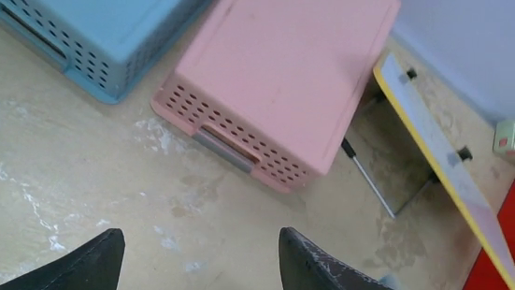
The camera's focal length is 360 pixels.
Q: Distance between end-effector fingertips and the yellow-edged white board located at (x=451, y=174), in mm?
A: 366
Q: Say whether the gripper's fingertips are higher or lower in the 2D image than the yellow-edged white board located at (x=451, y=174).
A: lower
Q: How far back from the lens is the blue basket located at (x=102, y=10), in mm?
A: 325
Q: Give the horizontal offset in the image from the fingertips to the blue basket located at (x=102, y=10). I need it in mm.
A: 97 left
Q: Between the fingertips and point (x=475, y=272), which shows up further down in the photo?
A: point (x=475, y=272)
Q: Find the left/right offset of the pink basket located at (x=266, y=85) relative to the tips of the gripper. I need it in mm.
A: 57 right
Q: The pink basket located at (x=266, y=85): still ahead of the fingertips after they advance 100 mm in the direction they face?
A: yes
